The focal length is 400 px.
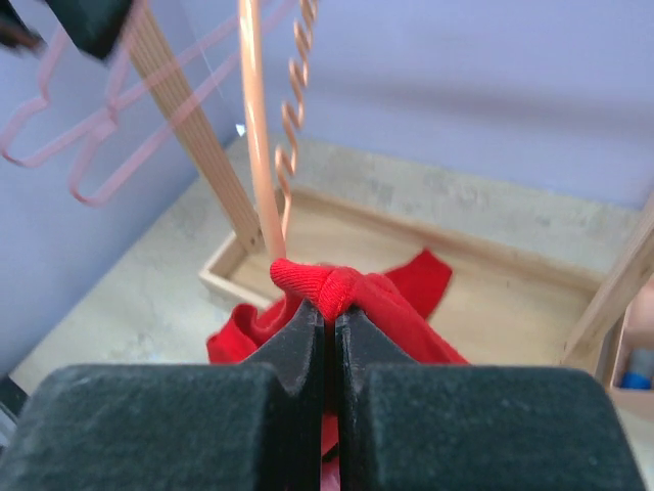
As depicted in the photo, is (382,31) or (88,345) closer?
(382,31)

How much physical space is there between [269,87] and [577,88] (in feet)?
1.904

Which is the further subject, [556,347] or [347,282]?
[556,347]

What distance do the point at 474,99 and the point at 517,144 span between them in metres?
0.104

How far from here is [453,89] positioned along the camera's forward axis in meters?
0.644

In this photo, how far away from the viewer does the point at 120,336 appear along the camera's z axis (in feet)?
2.262

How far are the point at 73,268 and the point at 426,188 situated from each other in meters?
0.693

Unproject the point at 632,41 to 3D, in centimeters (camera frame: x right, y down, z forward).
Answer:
(36.0, -25.3, 47.9)

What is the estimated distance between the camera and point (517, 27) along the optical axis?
52.9cm

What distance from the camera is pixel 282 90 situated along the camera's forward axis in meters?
0.841

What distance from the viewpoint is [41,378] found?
26.34 inches

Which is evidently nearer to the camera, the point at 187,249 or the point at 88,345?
the point at 88,345

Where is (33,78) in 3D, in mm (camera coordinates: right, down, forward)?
(-475, -272, 626)

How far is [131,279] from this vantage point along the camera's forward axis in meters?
0.764

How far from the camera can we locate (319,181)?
81.9 centimetres

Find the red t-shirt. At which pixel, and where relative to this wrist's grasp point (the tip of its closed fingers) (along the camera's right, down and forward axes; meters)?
(388, 297), offset (0.019, -0.001, -0.018)

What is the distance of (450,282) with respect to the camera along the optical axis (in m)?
0.612

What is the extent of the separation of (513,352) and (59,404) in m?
0.576
